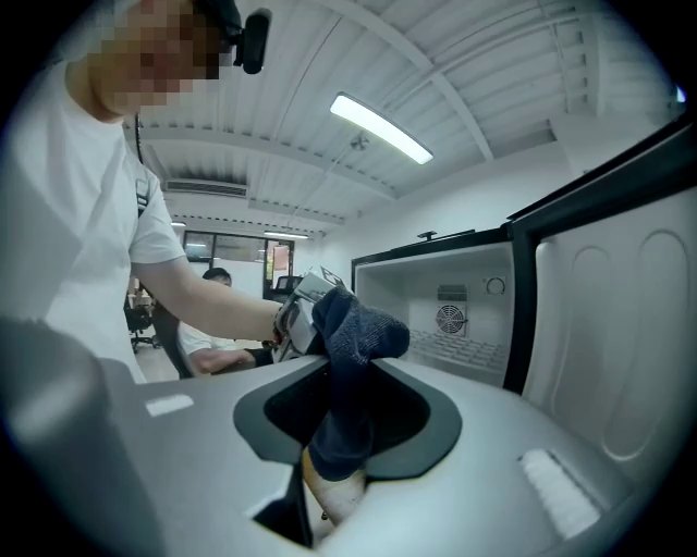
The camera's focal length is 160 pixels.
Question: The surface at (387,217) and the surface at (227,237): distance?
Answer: 4.06 meters.

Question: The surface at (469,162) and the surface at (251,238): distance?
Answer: 4.99 meters.

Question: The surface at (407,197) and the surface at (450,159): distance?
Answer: 1.00 meters.

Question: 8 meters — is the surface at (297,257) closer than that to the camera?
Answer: Yes.

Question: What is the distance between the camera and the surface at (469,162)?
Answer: 1.78 meters.

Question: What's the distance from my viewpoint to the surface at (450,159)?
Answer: 1.82 meters.

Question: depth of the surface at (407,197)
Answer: 2.73 meters.

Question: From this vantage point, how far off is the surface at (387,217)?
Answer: 3.09 meters.

